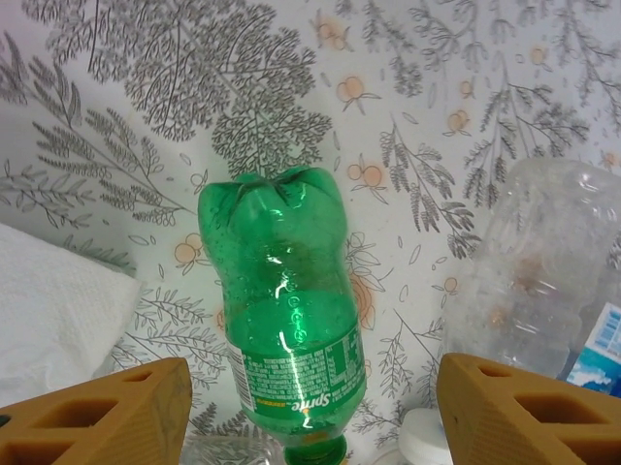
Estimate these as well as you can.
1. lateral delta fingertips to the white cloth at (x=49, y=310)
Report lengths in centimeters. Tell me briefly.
About 8.4 cm to the left.
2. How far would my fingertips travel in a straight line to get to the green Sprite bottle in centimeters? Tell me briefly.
About 5.5 cm straight-line.
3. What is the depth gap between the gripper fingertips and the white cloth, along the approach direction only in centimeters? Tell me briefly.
2.7 cm forward.
